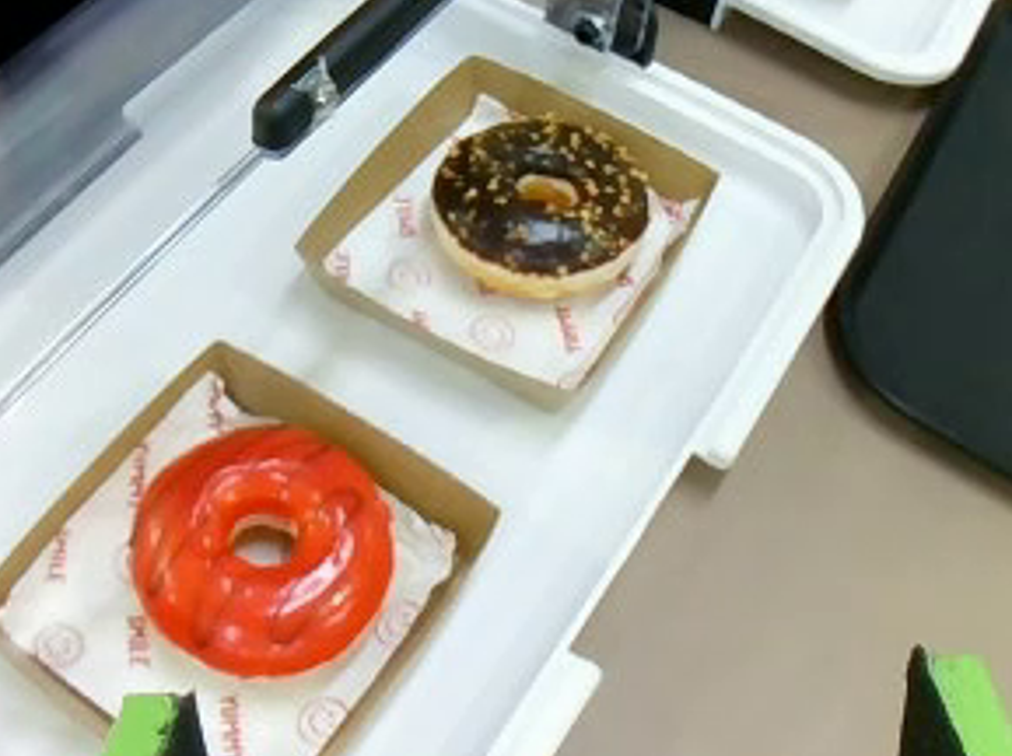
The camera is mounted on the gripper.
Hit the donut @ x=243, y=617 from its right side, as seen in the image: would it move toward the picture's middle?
No.
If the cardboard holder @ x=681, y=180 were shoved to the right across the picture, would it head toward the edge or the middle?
The edge.
